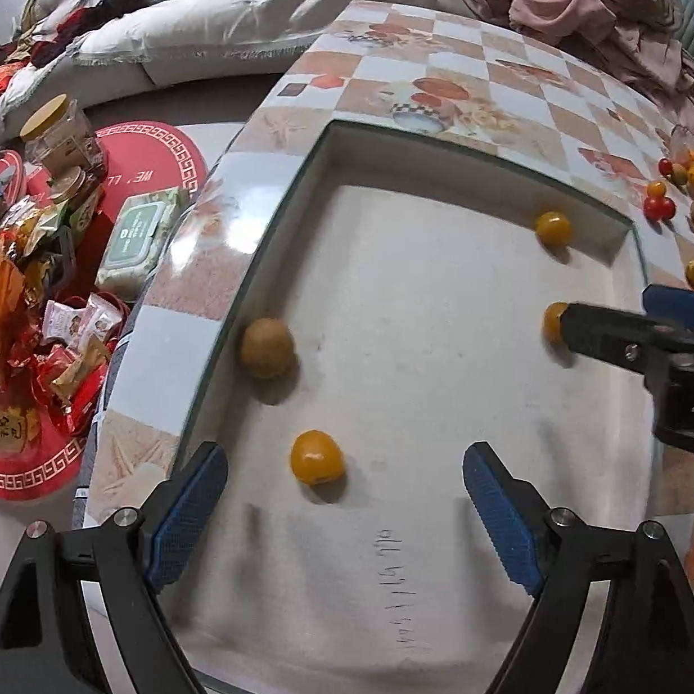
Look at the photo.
Query: After rotating the image 180 degrees, would the brown fruit at (267, 348) be shown higher than the small orange fruit at (317, 457)? Answer in JSON.
Result: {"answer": "no"}
Query: If the items were listed from top to bottom as they appear in the image, would the brown fruit at (267, 348) come after the small orange fruit at (317, 457)? Answer in JSON.
Result: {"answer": "no"}
